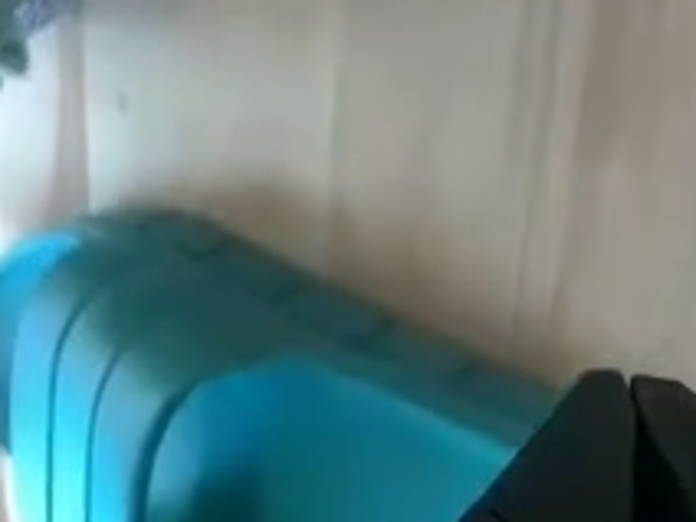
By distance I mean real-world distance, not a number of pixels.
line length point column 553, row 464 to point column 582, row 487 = 0.5 centimetres.
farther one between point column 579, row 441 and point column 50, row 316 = Point column 50, row 316.
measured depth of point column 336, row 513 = 25.2 centimetres.
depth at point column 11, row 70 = 23.1 centimetres.
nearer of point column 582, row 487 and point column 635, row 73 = Point column 582, row 487.
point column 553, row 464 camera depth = 8.0 centimetres.
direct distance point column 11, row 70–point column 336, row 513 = 11.9 centimetres.
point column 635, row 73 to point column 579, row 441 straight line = 13.2 centimetres.
